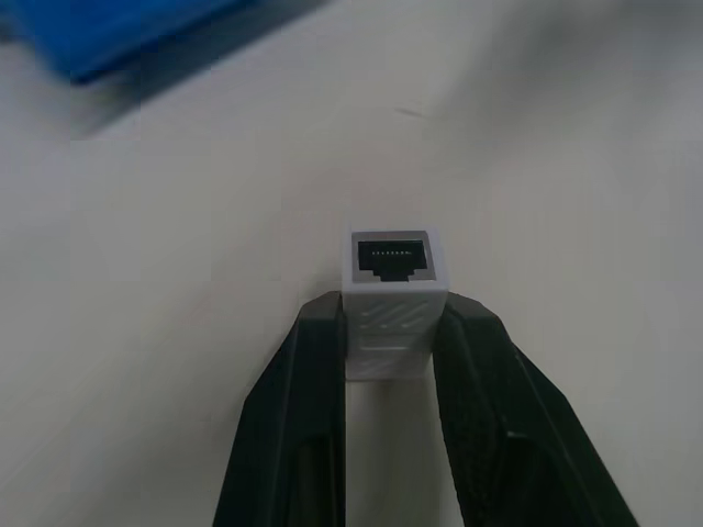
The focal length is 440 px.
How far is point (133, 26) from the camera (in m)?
0.124
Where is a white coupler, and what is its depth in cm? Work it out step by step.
Pixel: (394, 289)
Edge pixels: (343, 304), (444, 304)
Apparent size = 444 - 343 = 101 px
Real size ≈ 2.0 cm
Depth = focal length * real size / apparent size = 440 * 2.0 / 101 = 8.7 cm
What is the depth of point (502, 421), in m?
0.060
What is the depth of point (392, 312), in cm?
8.6
